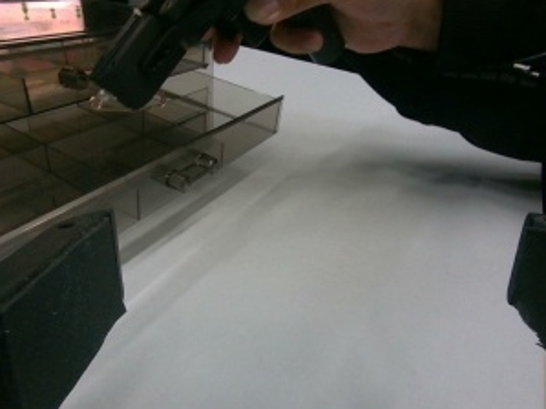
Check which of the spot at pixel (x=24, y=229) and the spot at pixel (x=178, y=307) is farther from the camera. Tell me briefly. It's the spot at pixel (x=178, y=307).
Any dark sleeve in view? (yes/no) Yes
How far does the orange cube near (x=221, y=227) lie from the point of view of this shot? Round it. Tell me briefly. I don't see an orange cube.
